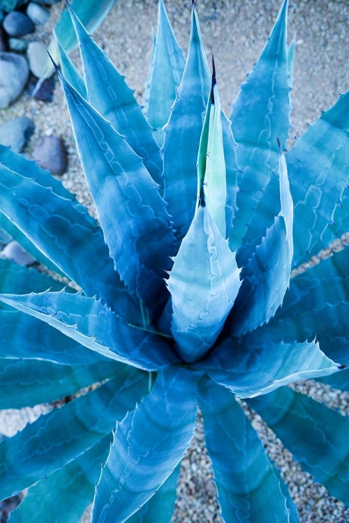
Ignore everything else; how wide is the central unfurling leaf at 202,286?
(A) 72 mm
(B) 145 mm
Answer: (A)
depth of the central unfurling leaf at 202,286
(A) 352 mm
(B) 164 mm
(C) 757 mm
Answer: (C)
